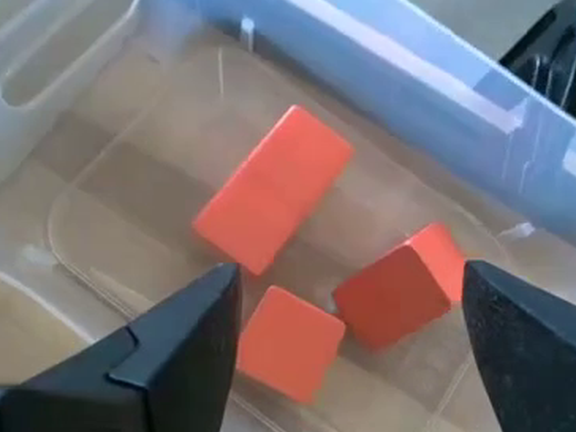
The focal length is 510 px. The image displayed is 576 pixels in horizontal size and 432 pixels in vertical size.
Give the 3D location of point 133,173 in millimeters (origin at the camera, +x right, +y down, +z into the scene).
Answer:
(-63, -18, 212)

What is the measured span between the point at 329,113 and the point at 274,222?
0.229 feet

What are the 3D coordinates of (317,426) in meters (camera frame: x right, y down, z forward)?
(0.011, 0.079, 0.195)

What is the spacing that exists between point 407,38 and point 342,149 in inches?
1.83

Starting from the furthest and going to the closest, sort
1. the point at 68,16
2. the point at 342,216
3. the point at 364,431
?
the point at 342,216 → the point at 364,431 → the point at 68,16

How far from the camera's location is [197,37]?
0.748 ft

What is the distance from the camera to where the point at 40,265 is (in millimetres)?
201

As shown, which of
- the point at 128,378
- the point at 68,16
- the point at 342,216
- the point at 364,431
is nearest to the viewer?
the point at 128,378

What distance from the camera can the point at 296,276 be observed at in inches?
8.19

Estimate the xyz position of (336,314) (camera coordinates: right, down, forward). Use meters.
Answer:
(0.020, 0.039, 0.206)

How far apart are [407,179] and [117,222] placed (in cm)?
12.2

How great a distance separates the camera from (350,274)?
0.210 m

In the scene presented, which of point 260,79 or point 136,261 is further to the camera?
point 260,79

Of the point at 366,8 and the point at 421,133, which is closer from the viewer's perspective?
the point at 366,8

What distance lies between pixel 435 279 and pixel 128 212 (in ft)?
0.399

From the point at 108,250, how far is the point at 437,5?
1.264m

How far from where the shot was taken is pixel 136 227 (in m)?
0.207

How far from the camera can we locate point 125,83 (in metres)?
0.221

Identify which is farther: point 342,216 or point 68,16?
point 342,216

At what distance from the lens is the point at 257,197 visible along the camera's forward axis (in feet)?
0.603

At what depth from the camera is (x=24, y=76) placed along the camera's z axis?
0.515ft

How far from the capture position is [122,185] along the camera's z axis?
21.1cm
